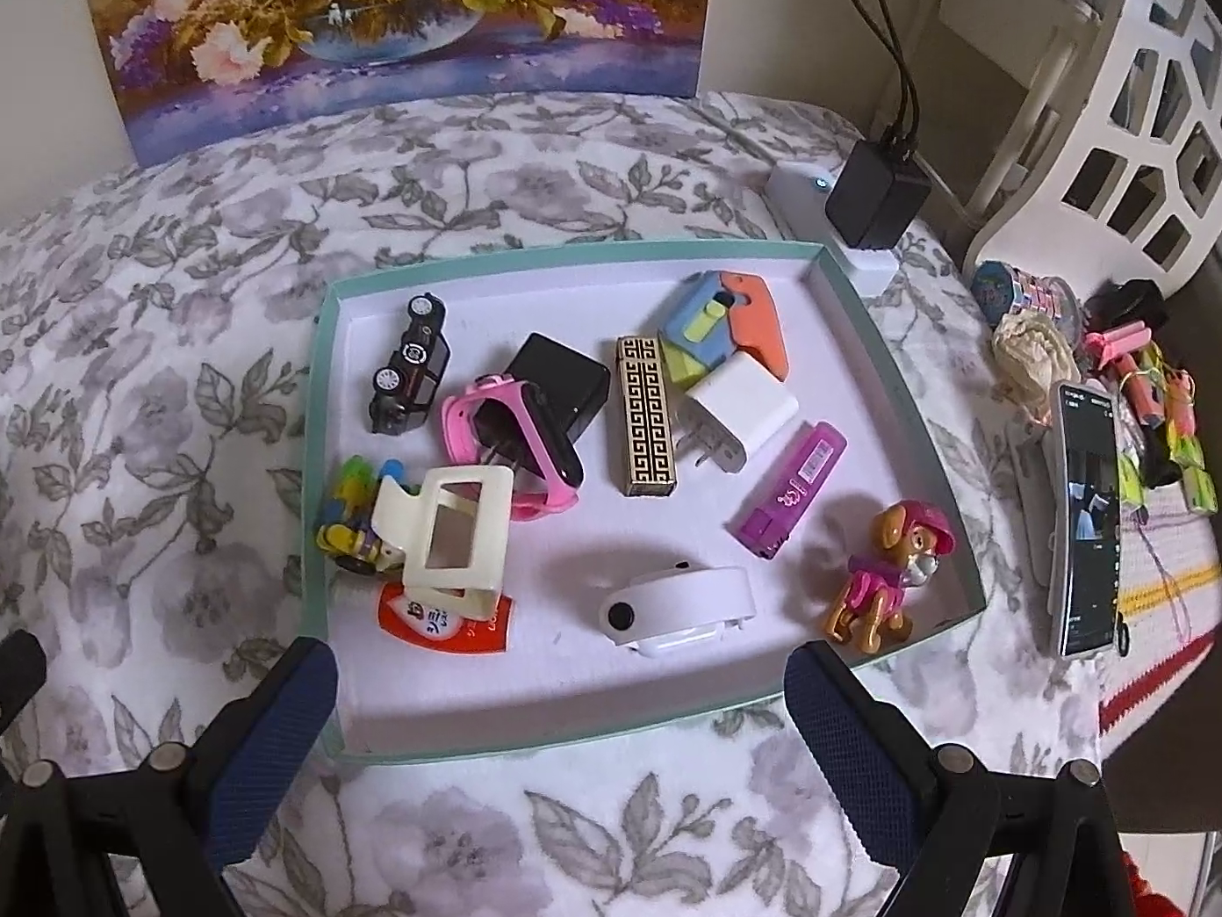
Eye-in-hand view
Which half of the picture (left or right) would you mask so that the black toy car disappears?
left
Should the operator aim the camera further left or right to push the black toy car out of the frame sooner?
right
